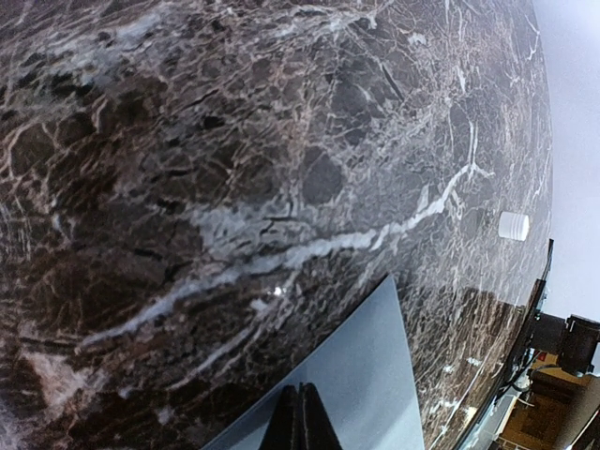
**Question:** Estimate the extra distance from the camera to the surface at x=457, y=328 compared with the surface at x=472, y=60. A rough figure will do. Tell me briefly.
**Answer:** About 0.03 m.

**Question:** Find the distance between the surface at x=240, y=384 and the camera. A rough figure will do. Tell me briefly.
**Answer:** Depth: 0.08 m.

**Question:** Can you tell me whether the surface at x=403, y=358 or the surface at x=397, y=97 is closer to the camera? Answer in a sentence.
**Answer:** The surface at x=397, y=97 is nearer.

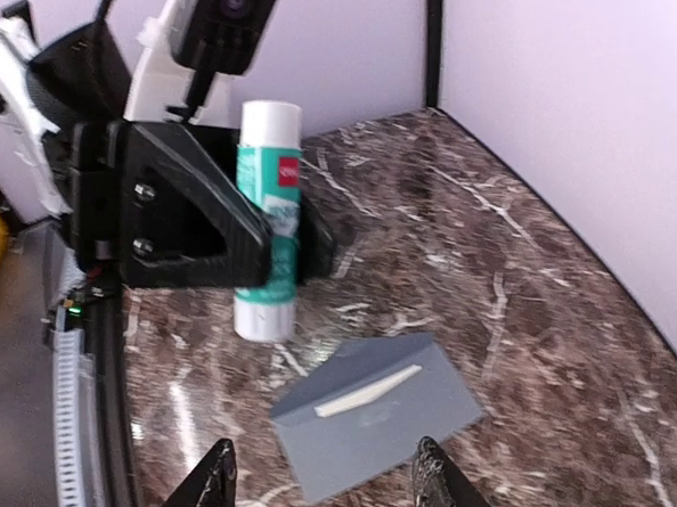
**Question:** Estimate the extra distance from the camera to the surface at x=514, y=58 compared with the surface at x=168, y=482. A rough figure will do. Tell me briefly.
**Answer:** About 0.23 m.

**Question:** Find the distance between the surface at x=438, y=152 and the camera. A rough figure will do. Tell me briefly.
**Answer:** Depth: 0.73 m.

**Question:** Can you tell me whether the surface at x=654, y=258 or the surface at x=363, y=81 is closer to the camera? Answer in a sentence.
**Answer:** The surface at x=654, y=258 is nearer.

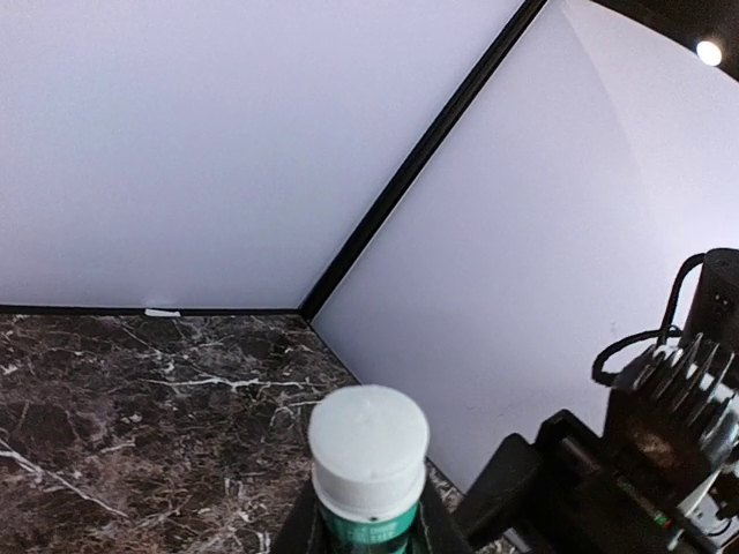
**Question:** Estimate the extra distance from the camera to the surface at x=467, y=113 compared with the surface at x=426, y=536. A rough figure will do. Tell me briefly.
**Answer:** About 0.69 m.

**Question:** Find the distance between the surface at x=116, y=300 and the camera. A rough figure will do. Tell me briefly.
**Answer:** Depth: 0.52 m.

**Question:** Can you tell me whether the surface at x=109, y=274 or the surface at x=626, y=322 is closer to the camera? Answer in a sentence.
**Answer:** The surface at x=109, y=274 is nearer.

